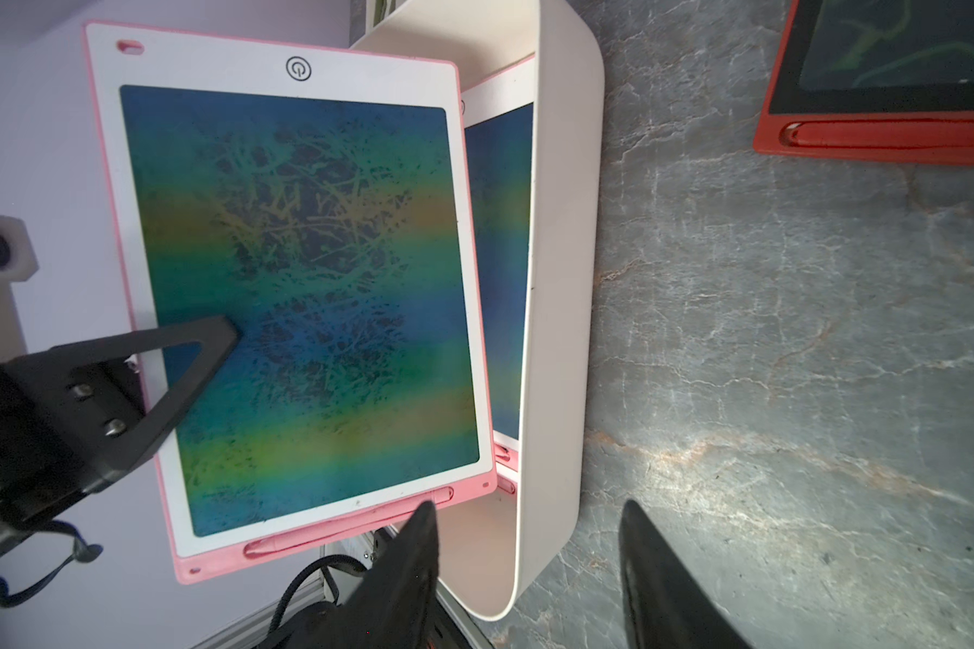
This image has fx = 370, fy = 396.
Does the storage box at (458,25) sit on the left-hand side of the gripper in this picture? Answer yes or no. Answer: Yes.
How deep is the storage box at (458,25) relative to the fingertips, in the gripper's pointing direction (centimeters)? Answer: 23.4
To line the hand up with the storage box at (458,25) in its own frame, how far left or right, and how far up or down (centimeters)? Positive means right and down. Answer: (-4.6, -14.1)
